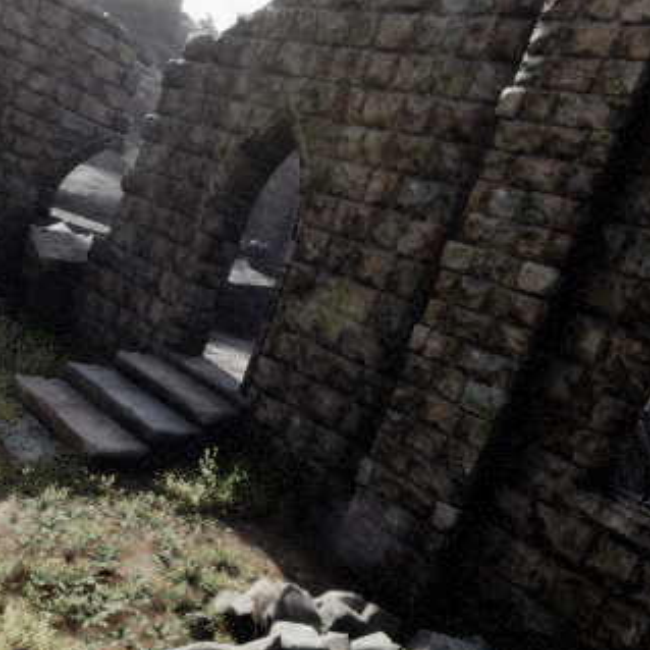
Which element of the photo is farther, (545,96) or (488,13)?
(488,13)

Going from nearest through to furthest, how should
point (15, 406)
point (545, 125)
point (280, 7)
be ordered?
point (545, 125), point (15, 406), point (280, 7)

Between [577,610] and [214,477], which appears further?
[214,477]

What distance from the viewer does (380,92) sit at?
8.77m

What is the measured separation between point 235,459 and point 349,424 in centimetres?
170

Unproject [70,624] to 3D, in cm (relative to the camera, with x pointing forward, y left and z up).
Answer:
(496, 201, -237)

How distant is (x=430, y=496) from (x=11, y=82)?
11664mm

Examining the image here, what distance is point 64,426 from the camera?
827 cm

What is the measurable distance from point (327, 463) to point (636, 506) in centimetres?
376

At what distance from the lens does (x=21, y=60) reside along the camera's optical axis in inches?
530

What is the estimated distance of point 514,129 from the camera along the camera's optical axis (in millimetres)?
7031

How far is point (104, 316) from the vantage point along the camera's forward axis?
1205 centimetres

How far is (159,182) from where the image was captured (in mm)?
11552

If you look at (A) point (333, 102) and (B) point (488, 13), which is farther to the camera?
(A) point (333, 102)

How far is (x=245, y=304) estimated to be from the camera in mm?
15107

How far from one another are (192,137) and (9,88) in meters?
4.78

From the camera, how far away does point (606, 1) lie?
664cm

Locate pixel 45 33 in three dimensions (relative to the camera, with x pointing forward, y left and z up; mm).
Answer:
(13596, 5369, 5515)

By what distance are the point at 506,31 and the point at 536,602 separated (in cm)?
625

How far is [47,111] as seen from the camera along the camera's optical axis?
14.0 m

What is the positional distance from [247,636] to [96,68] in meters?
12.5

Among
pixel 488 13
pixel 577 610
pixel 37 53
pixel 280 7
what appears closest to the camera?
pixel 577 610

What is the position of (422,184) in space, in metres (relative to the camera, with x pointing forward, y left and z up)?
(8.10, -1.19, 1.65)
